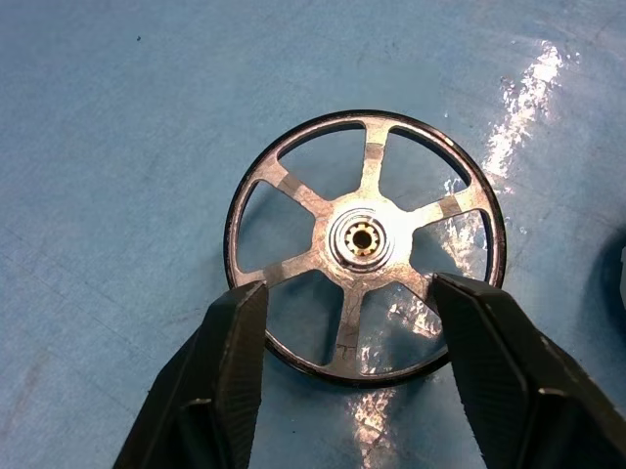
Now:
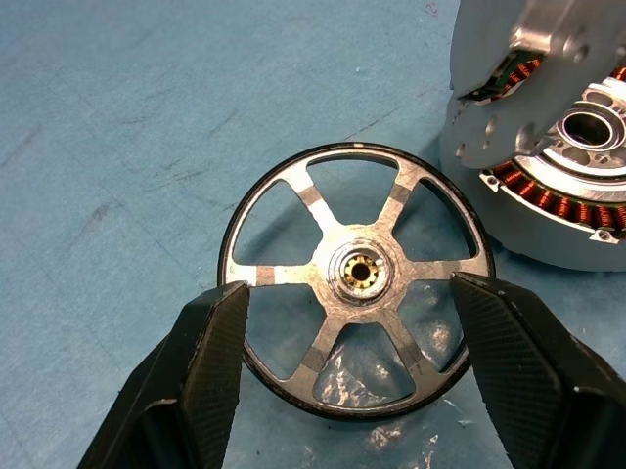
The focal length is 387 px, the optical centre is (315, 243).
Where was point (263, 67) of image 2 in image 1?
hidden
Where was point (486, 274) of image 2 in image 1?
on the gripper
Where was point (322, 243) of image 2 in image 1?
moved
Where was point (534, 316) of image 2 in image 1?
on the gripper
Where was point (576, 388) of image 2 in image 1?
on the gripper
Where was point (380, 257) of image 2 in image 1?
moved
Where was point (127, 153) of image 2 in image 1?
hidden
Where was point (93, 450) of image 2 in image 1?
on the gripper
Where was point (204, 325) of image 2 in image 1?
on the gripper
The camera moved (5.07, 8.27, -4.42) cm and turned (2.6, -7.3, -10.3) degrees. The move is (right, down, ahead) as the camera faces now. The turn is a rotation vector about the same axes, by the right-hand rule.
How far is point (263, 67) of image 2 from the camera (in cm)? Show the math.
Match in image 1: hidden, so can't triangulate
Depth by eye ≈ 18.6 cm
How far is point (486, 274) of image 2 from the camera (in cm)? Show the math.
Match in image 1: it moves with the camera, so can't triangulate
Depth by eye ≈ 11.6 cm
